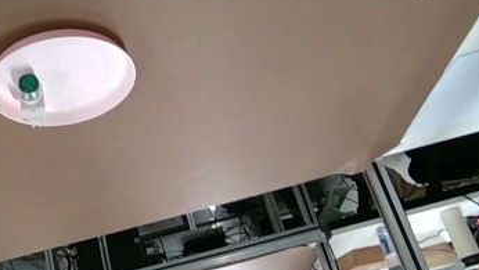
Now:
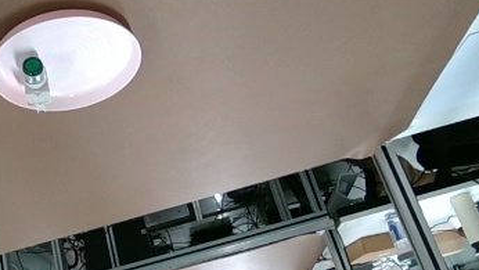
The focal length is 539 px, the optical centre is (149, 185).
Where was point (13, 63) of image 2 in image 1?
[9, 79]
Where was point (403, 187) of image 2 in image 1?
[392, 202]
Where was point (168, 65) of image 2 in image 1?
[161, 83]
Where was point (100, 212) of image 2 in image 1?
[94, 223]
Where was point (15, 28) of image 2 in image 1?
[12, 46]
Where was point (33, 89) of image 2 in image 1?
[29, 105]
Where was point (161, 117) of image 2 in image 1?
[154, 132]
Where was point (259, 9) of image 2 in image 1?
[251, 30]
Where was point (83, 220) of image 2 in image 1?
[78, 230]
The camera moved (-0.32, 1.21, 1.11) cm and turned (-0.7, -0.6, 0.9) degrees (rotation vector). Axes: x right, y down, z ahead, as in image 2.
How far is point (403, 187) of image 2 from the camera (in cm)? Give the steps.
In image 1: (392, 202)
Lens distortion: small
Without the rotation = (392, 202) rotated by (0.7, 0.6, -0.9) degrees = (399, 192)
Parallax in y = 192 - 187 = 5 px, too small to triangulate
Depth by eye: about 115.3 cm
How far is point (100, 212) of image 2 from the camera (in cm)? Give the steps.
In image 1: (94, 223)
Lens distortion: small
Without the rotation = (94, 223) rotated by (0.7, 0.6, -0.9) degrees = (100, 217)
Parallax in y = 217 - 212 = 5 px, too small to triangulate
Depth by eye: about 118.8 cm
